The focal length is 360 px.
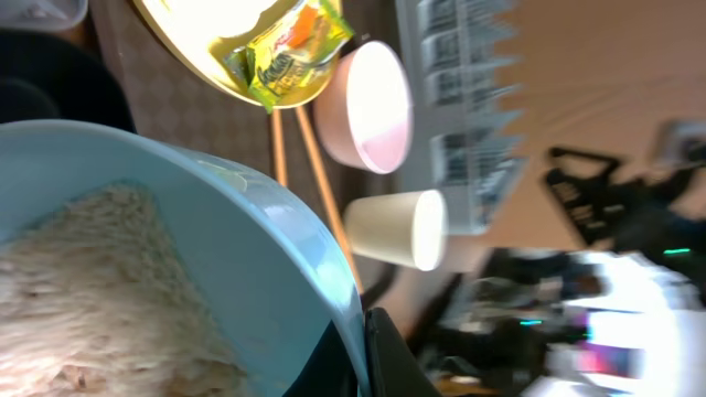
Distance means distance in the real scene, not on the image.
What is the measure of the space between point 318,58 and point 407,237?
0.165m

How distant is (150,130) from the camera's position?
201 millimetres

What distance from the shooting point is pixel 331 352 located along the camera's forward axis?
0.069 meters

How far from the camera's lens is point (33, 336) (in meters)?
0.112

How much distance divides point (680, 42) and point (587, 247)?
27.34 inches

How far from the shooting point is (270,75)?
252 millimetres

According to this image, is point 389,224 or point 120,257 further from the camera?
point 389,224

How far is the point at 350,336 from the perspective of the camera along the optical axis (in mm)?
69

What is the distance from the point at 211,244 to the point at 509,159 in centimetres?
75.0

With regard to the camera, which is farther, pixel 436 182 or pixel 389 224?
pixel 436 182

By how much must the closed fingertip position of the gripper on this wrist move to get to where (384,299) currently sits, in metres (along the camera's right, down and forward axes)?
(0.036, 0.089, 0.344)

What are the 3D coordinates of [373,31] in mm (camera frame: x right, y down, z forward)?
(20, -192, 408)

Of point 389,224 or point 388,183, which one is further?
point 388,183

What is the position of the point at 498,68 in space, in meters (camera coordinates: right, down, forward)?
(0.321, -0.295, 0.804)

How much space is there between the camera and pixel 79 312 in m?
0.119

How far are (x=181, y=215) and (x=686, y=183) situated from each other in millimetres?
418

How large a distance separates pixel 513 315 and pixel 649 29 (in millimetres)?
685

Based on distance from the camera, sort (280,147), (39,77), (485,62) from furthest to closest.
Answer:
(485,62) > (280,147) > (39,77)

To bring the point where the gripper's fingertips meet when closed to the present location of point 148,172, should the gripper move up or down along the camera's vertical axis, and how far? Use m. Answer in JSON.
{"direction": "up", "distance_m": 0.042}

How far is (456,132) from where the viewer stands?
41.2 centimetres

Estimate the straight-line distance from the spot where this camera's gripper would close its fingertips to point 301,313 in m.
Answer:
0.033

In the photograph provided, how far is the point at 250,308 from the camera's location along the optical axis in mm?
129

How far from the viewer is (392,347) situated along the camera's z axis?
0.070m

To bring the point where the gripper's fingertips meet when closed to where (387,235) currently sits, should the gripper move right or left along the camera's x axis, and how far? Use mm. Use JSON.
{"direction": "right", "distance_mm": 30}

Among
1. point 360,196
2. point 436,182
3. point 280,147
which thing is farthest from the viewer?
point 436,182

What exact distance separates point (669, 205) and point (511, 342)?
24.3 cm

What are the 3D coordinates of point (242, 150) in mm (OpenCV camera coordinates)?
(-81, -35, 257)
